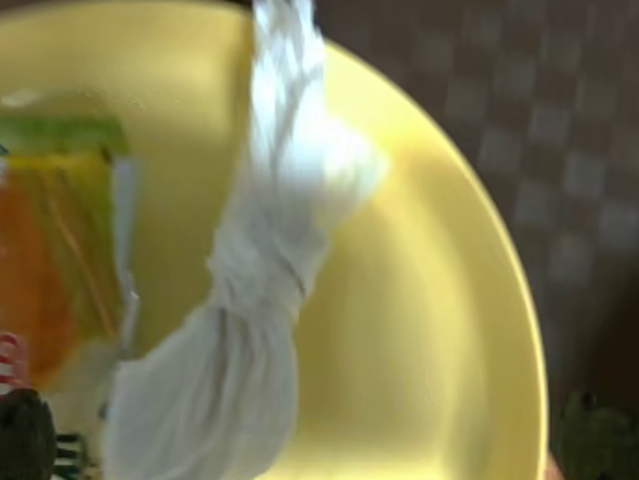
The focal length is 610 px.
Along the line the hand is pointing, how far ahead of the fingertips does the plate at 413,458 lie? about 3.3 cm
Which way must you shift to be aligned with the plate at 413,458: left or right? right
